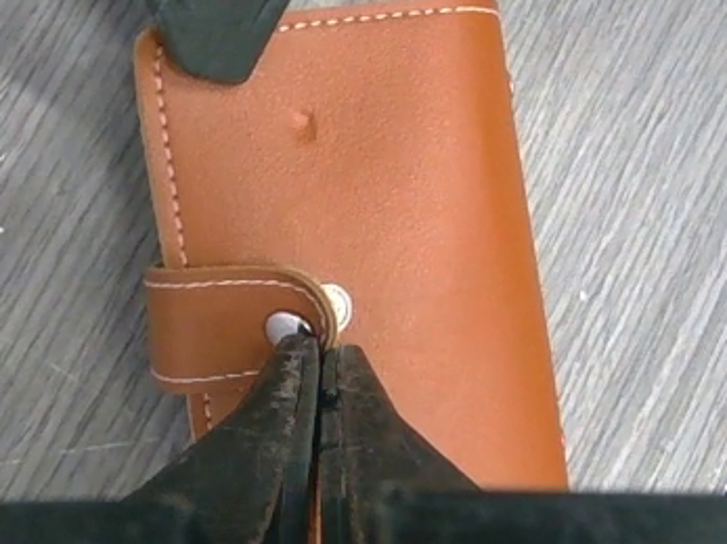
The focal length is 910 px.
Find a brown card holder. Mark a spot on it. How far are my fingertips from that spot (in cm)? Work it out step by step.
Where the fingertips would meet: pixel (315, 357), depth ≈ 14.9 cm
Brown card holder: pixel (340, 201), depth ≈ 15.7 cm
Forward = object depth − fingertip depth = 15.7 − 14.9 = 0.8 cm
Right of the fingertips ≈ 0.4 cm
Down from the fingertips ≈ -2.6 cm
Total distance = √(forward² + right² + down²) = √(0.8² + 0.4² + (-2.6)²) = 2.7 cm
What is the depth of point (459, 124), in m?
0.16
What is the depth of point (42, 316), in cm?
17.3
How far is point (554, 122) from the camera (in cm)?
20.0
